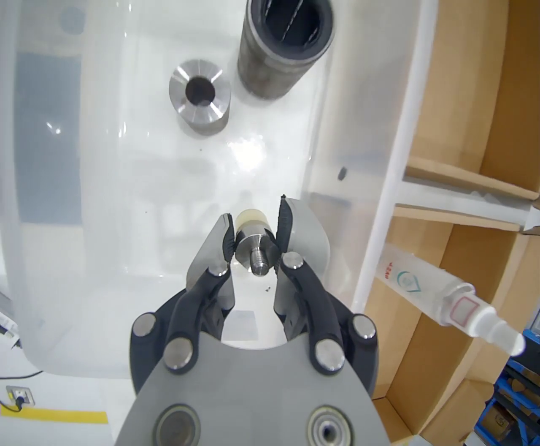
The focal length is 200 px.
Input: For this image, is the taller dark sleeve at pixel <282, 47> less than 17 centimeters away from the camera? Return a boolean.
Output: True
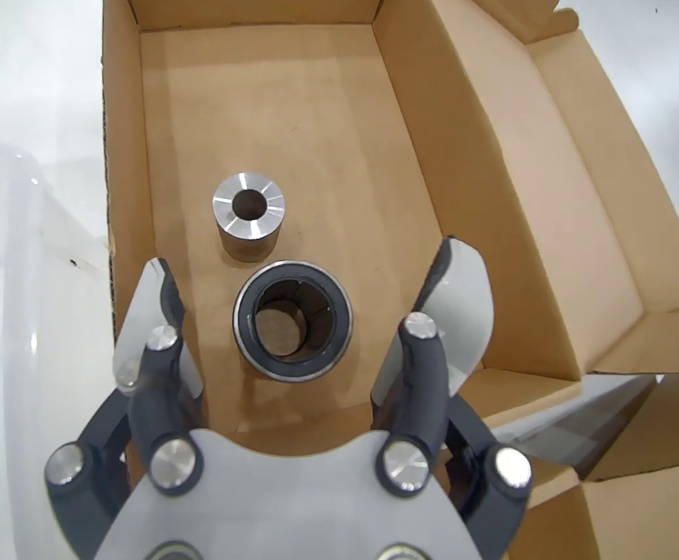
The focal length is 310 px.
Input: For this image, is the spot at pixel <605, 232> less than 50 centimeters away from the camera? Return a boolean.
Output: True
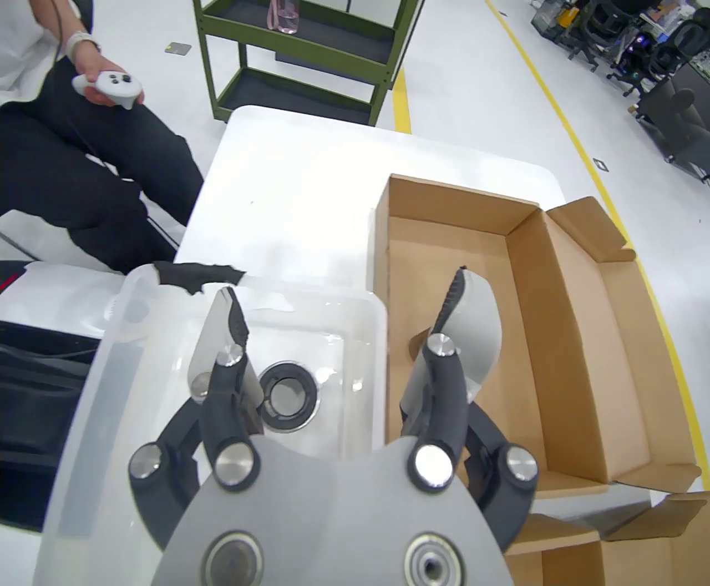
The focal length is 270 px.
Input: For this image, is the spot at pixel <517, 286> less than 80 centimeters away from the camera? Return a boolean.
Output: True
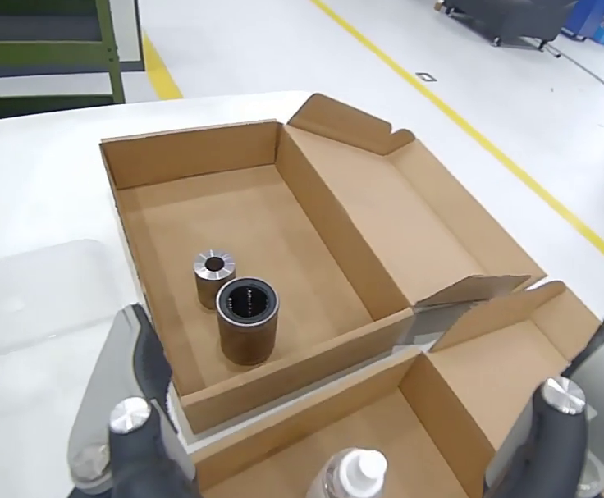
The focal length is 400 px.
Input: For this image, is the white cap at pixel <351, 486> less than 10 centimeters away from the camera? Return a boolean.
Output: False
